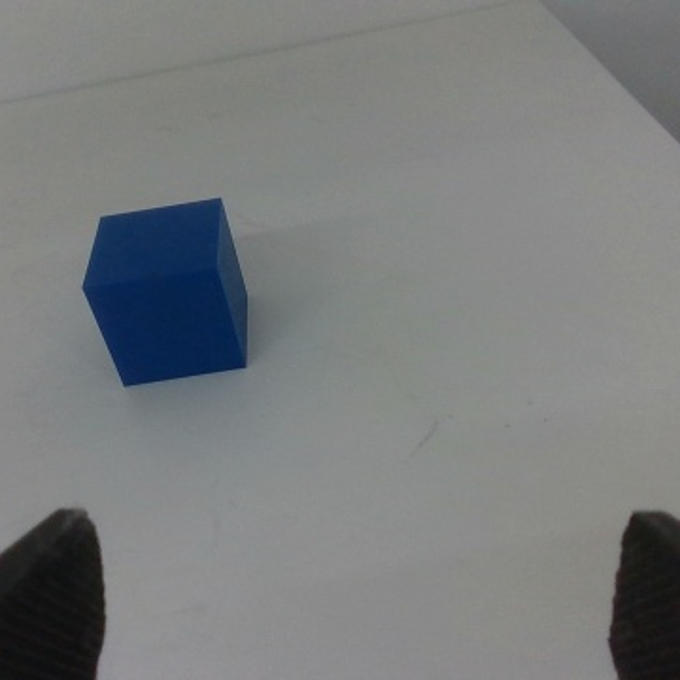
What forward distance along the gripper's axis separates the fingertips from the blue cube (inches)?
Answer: Approximately 7.9 in.
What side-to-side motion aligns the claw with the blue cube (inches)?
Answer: For the blue cube: 2.4 in left.
